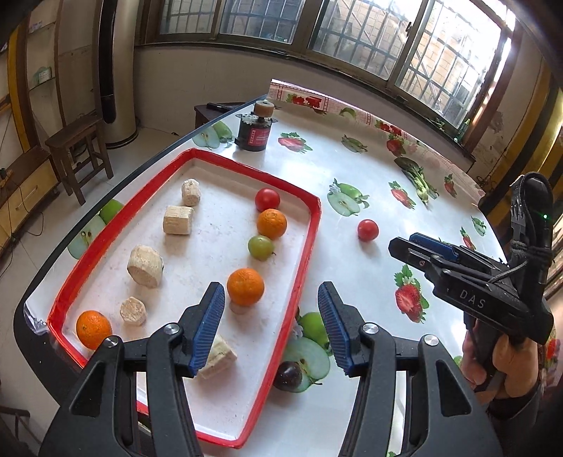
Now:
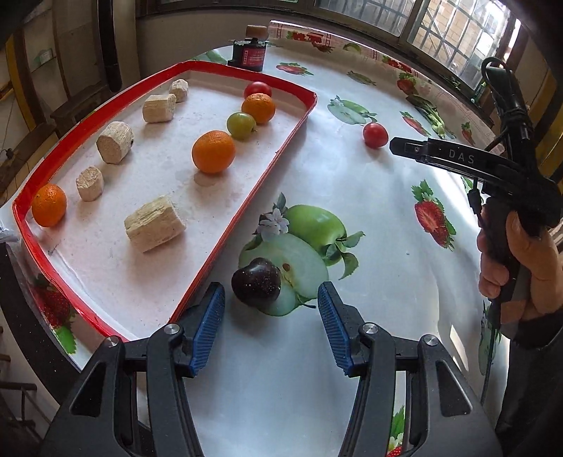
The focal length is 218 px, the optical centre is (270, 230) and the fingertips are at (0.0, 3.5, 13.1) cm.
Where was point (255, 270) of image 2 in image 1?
[287, 372]
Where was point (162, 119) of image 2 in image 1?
[182, 234]
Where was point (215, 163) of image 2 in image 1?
[248, 299]
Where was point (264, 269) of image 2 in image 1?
[293, 372]
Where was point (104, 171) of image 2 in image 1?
[140, 295]
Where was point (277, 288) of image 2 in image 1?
[301, 380]
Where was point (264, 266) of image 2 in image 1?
[292, 370]
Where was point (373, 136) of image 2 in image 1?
[366, 233]
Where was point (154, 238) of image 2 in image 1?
[214, 368]
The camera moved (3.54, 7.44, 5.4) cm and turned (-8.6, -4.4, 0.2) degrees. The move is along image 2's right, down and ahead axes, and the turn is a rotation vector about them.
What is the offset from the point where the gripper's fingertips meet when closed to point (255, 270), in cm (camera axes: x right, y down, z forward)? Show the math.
Same point in image 1: (287, 372)
Lens distortion: too large to triangulate
Estimated depth ≈ 11.5 cm
Right of the camera = (x - centre x) * depth / focal length = (255 - 270) * 11.5 / 218 = -0.8 cm
Down from the camera = (y - centre y) * depth / focal length = (270 - 230) * 11.5 / 218 = 2.1 cm
From the fingertips = (right, down, depth) - fingertips = (-0.8, 2.1, 11.5) - (0.0, 3.5, 13.1) = (-0.8, -1.4, -1.6) cm
Is that point where the fingertips would close? maybe
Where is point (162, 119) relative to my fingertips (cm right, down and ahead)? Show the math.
Same point in image 1: (182, 234)
Lens distortion: too large to triangulate
Estimated depth ≈ 18.5 cm
Right of the camera ≈ -11.4 cm
Down from the camera ≈ -11.7 cm
From the fingertips = (right, down, depth) - fingertips = (-11.4, -11.7, 18.5) - (0.0, 3.5, 13.1) = (-11.4, -15.2, 5.4) cm
Is that point where the fingertips would close? no
